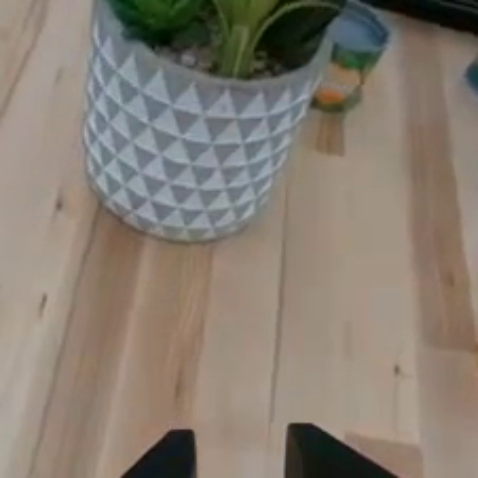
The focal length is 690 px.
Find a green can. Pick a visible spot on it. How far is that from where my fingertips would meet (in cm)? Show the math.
Where the fingertips would meet: pixel (239, 458), depth: about 11.0 cm
Green can: pixel (360, 32), depth: about 50.1 cm
Forward = object depth - fingertip depth = 50.1 - 11.0 = 39.1 cm
Right of the fingertips: about 12.6 cm
Down from the fingertips: about -24.4 cm
Distance = sqrt(forward^2 + right^2 + down^2) = sqrt(39.1^2 + 12.6^2 + (-24.4)^2) = 47.8 cm
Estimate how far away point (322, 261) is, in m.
0.45
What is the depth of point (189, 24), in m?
0.34
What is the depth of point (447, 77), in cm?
59.6
